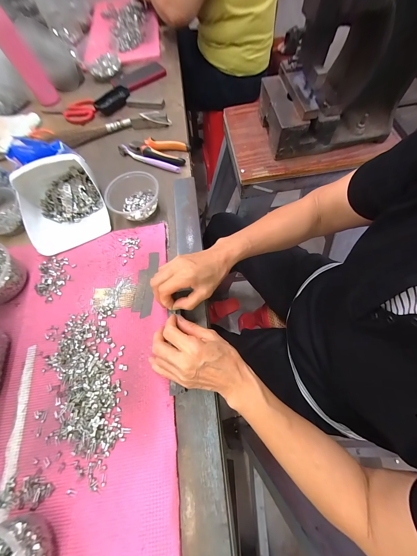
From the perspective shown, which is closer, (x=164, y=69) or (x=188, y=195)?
(x=188, y=195)

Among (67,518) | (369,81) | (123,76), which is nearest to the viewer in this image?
(67,518)

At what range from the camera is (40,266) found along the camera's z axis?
0.393 m

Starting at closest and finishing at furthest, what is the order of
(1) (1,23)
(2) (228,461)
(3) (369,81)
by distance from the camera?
(3) (369,81) → (1) (1,23) → (2) (228,461)

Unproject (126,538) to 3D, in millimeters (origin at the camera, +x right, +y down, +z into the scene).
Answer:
(-98, 310, 241)

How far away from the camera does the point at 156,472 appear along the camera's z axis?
0.264m

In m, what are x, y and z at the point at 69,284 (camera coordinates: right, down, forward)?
(-0.261, 0.011, 0.379)

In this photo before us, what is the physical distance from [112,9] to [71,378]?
1425mm

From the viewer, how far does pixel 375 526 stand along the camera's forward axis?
0.657ft

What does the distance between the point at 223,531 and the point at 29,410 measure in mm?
312

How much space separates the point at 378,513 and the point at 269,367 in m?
0.239

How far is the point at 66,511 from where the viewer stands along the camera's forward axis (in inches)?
10.08

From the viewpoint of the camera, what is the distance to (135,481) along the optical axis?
262 mm

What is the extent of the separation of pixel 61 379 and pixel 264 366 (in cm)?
37.0

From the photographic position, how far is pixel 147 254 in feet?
1.278

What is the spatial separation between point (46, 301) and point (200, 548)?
41.9 cm

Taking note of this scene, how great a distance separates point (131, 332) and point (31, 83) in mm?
809

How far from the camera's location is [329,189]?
1.075ft

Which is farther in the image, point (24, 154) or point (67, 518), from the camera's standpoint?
point (24, 154)

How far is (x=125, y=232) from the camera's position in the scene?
412mm

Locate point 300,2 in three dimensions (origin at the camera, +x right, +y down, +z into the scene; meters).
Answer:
(0.663, -1.997, 1.469)

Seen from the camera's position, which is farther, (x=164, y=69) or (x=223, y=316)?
(x=223, y=316)

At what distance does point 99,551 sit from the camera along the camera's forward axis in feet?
0.784
